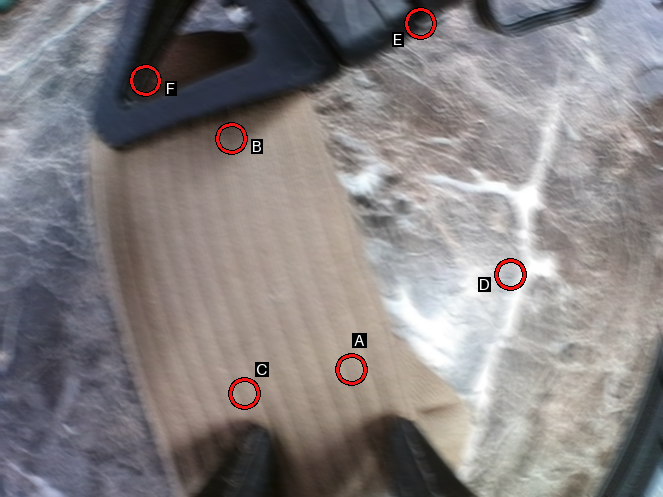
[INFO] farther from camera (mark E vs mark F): mark F
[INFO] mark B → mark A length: 3.2 inches
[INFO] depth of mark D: 4.6 inches
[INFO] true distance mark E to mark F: 3.3 inches
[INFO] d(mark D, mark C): 3.9 inches
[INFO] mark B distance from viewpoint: 4.3 inches
